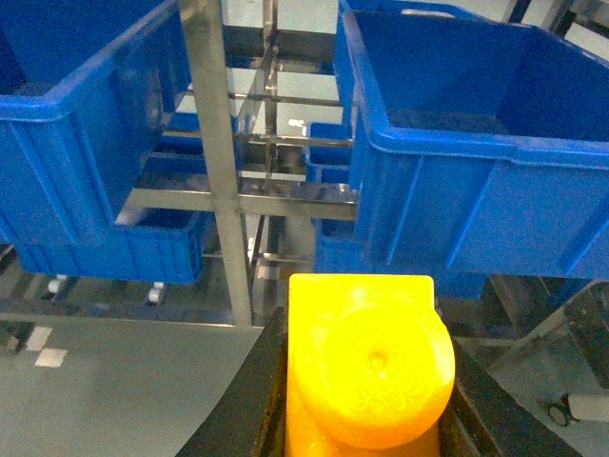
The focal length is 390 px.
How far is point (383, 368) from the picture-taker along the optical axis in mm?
66

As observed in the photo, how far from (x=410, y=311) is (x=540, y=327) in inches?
37.40

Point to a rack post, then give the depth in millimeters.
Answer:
(220, 162), 495 millimeters

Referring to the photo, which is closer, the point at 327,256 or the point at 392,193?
the point at 392,193

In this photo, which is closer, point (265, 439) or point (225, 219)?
point (265, 439)

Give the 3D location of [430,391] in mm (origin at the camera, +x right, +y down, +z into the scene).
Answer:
(20, 26, 65)

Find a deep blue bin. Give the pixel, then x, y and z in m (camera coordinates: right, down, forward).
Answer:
(475, 162), at (0.143, -0.067, 0.339)

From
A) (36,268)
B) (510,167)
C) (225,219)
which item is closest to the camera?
(510,167)

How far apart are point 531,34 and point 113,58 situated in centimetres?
68.4

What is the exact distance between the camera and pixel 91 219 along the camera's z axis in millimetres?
410

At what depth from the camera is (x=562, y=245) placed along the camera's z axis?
0.41m

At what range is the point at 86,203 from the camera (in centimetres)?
39.6

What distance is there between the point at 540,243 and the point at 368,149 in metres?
0.22

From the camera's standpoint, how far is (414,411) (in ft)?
0.21

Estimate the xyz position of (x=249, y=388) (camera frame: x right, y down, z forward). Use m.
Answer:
(-0.011, 0.027, 0.070)

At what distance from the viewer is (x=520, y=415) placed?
6.5 centimetres

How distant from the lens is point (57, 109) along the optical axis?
317mm

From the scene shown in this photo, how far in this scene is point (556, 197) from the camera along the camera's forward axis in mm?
368

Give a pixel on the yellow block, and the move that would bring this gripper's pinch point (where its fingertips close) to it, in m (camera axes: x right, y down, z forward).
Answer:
[366, 377], offset (0.000, 0.001, -0.035)

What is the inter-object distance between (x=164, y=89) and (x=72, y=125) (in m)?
0.30
